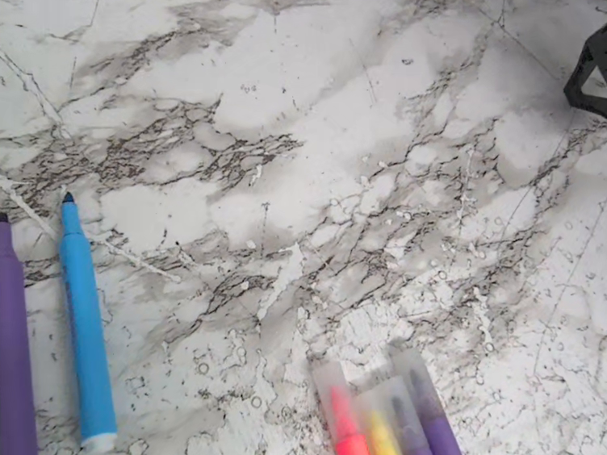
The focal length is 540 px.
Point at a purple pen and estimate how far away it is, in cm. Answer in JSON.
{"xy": [10, 323], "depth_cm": 24.4}
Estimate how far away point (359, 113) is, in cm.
35.6
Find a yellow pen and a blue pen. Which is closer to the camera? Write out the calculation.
Yellow pen: at (382, 430), depth ≈ 26.4 cm
Blue pen: at (97, 414), depth ≈ 23.6 cm
Comparison: 23.6 < 26.4
Closer to the camera: blue pen
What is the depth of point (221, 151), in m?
0.320
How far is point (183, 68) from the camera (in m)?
0.337
